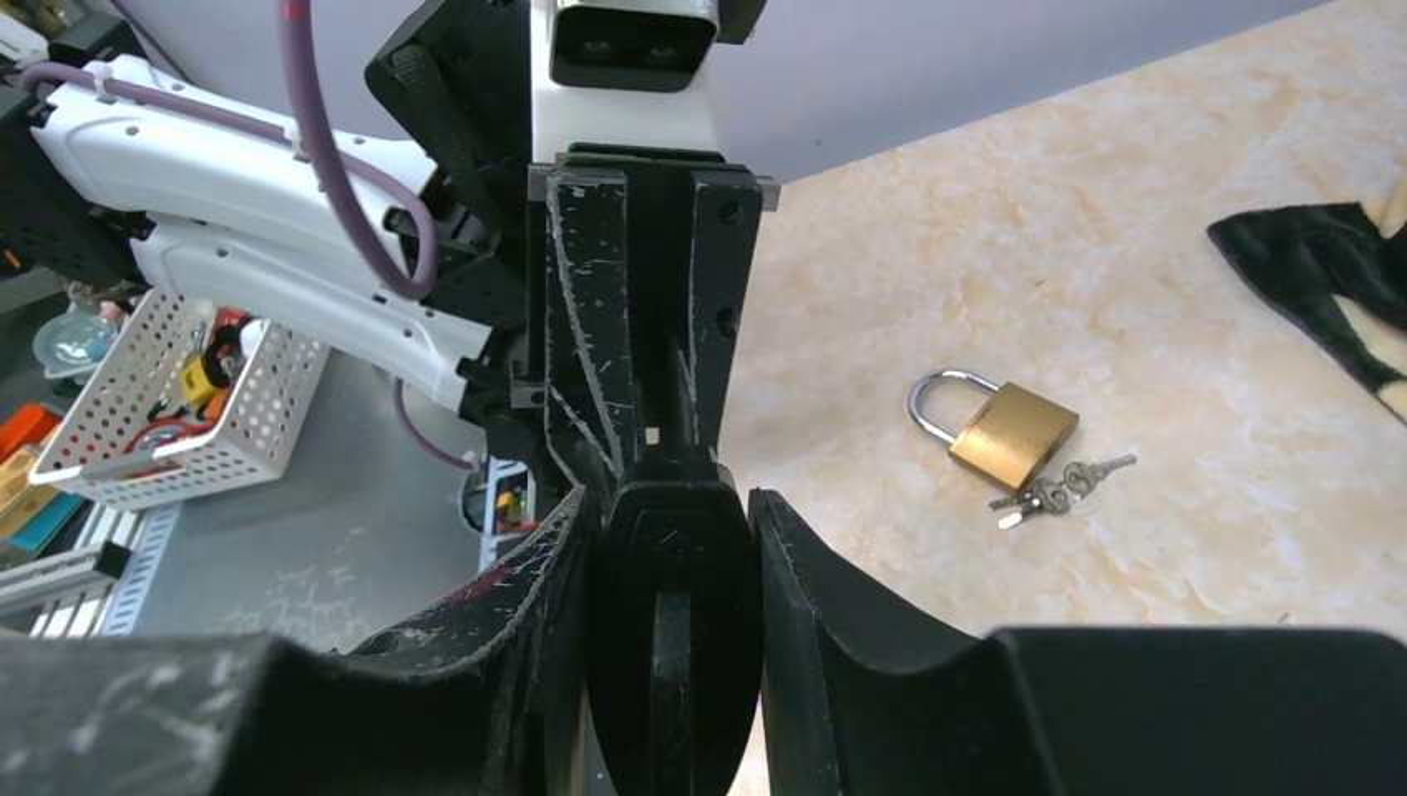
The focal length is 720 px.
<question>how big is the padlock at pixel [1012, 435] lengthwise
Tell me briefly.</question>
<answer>Probably 105 mm.</answer>
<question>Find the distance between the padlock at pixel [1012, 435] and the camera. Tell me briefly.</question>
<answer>The camera is 448 mm from the padlock at pixel [1012, 435].</answer>
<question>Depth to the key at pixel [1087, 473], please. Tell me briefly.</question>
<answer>Estimated at 435 mm.</answer>
